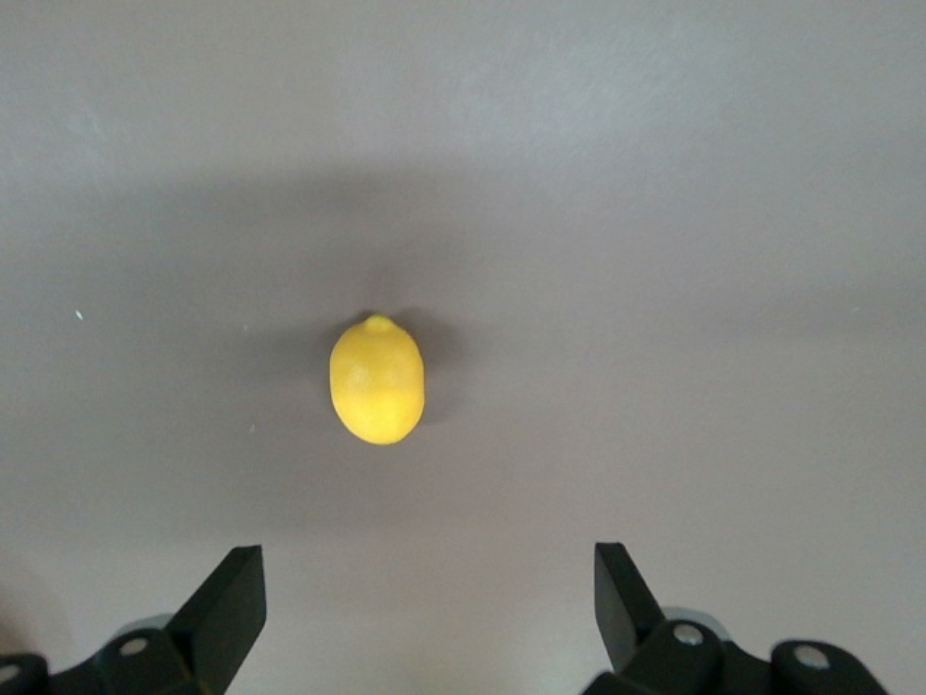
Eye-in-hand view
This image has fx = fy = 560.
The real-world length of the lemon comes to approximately nine centimetres.
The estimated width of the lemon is six centimetres.
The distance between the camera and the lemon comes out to thirty-six centimetres.
